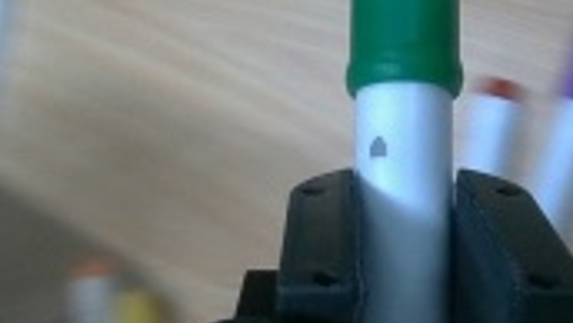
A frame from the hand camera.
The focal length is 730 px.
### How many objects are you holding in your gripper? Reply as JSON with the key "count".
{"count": 1}

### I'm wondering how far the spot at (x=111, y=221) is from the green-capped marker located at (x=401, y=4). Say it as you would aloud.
Two hundred thirty-five millimetres

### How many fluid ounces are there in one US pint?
16 US fluid ounces

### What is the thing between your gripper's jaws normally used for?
It looks like a marker, which is normally used for writing or drawing.

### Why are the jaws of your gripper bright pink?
They aren't pink; the jaws of my gripper are black or very dark grey.

